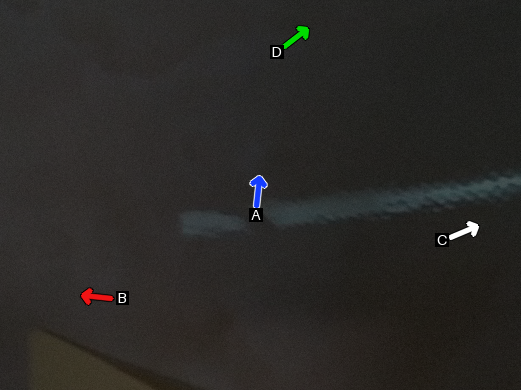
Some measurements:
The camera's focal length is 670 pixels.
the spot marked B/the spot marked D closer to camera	the spot marked D
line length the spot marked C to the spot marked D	3.6 cm
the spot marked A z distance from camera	10.6 cm
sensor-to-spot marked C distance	9.1 cm
